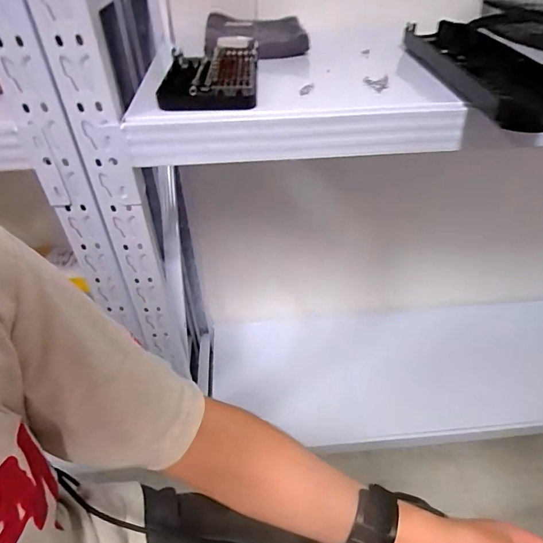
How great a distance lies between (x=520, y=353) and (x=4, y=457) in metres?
1.201

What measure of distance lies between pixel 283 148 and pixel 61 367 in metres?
0.313

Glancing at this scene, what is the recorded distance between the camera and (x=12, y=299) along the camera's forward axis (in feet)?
0.861

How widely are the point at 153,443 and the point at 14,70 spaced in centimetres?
37.3

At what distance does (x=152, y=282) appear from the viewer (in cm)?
56.9

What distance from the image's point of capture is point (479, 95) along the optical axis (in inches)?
17.54

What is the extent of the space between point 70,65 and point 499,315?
1.231 meters

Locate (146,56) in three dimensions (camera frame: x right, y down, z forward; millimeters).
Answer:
(-221, -381, 712)

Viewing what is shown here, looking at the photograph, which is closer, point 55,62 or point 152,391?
point 152,391

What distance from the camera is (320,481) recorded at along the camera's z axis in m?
0.360

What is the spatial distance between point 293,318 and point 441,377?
43.0 centimetres

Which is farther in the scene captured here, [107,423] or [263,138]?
[263,138]

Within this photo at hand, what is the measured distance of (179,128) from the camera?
0.428 m

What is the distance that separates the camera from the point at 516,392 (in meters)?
1.031

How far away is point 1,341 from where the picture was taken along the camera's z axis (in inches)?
10.01

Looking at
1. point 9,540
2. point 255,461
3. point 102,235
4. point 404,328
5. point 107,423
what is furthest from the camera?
point 404,328

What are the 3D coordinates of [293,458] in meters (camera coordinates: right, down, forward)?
(0.020, 0.171, 0.366)

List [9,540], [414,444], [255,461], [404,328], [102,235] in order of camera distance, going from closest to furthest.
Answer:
[9,540]
[255,461]
[102,235]
[414,444]
[404,328]

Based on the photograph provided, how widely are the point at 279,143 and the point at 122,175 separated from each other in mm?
182

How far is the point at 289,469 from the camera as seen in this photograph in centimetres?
36.2

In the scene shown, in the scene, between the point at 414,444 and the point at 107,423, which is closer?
the point at 107,423

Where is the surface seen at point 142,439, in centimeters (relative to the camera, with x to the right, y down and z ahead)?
(-10.7, 13.9, 33.2)

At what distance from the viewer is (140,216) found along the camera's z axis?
49.8 cm
